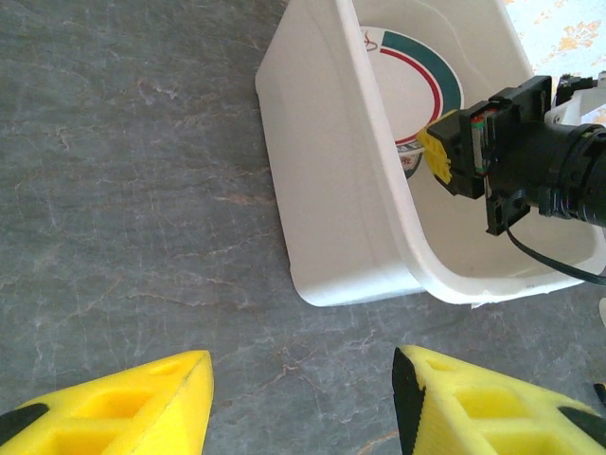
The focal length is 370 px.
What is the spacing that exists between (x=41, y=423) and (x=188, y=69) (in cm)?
38.8

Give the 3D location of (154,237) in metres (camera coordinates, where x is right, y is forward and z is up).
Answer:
(-0.121, 0.313, -0.008)

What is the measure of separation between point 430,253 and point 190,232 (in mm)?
210

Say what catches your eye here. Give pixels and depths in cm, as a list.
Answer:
- bare table (122, 190): 31.4 cm

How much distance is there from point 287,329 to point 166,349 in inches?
4.21

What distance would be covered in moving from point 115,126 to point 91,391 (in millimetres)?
311

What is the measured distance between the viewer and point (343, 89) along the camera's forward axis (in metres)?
0.261

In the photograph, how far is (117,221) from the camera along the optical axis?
304 millimetres

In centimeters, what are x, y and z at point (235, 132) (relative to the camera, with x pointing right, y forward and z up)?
(-6.6, 38.8, 10.0)

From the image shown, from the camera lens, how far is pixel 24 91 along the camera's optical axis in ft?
0.993

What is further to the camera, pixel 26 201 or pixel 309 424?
pixel 309 424

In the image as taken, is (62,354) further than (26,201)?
No

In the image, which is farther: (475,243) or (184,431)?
(475,243)

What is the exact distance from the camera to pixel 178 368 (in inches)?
3.14

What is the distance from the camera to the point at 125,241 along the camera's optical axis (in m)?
0.301

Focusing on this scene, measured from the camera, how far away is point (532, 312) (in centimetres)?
52.6

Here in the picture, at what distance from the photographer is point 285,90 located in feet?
1.146

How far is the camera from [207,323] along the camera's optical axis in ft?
1.018
